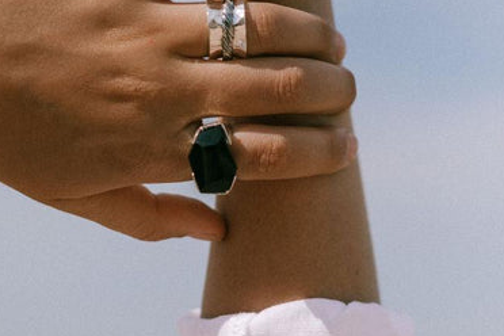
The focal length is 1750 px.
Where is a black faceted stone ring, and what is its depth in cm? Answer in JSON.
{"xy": [213, 157], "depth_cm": 64.4}
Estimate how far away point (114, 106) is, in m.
0.647
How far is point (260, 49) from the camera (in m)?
0.654
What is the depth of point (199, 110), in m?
0.652
